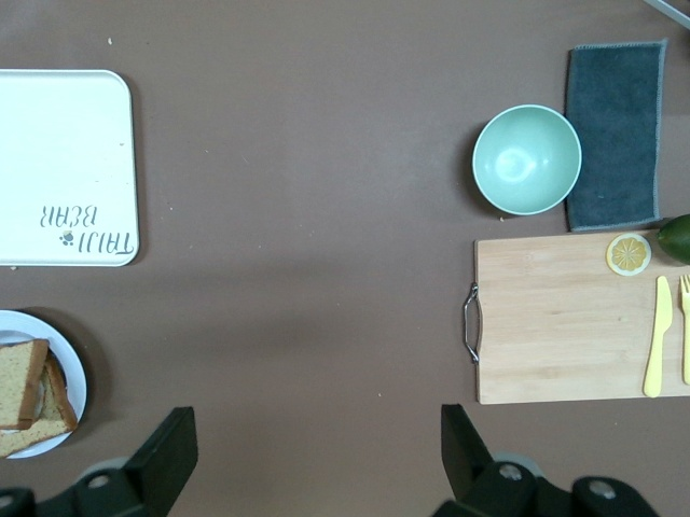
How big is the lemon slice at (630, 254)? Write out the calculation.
Actual span ~ 5.9 cm
Opposite edges: (606, 254), (650, 254)
Apparent span = 650 - 606 = 44 px
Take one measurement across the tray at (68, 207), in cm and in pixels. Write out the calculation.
Actual span ~ 26.9 cm
Opposite edges: (69, 70), (69, 265)
Apparent span = 265 - 70 = 195 px
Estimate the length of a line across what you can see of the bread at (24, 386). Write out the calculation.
Actual span ~ 11.0 cm
Opposite edges: (24, 343), (24, 428)
Apparent span = 428 - 343 = 85 px
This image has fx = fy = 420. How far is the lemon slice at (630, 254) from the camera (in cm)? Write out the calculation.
Depth = focal length * actual span / apparent span = 420 * 5.9 / 44 = 56.3 cm
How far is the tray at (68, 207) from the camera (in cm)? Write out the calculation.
Depth = focal length * actual span / apparent span = 420 * 26.9 / 195 = 57.9 cm
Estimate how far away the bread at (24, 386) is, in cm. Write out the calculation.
Depth = focal length * actual span / apparent span = 420 * 11.0 / 85 = 54.4 cm
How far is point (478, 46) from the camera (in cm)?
54.6
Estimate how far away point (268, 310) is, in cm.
59.7
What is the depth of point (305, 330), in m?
0.599
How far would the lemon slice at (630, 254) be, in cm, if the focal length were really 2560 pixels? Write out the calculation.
Depth = focal length * actual span / apparent span = 2560 * 5.9 / 44 = 343.3 cm
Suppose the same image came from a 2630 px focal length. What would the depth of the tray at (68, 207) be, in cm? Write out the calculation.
Depth = focal length * actual span / apparent span = 2630 * 26.9 / 195 = 362.8 cm
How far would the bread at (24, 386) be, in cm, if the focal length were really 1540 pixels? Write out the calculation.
Depth = focal length * actual span / apparent span = 1540 * 11.0 / 85 = 199.3 cm
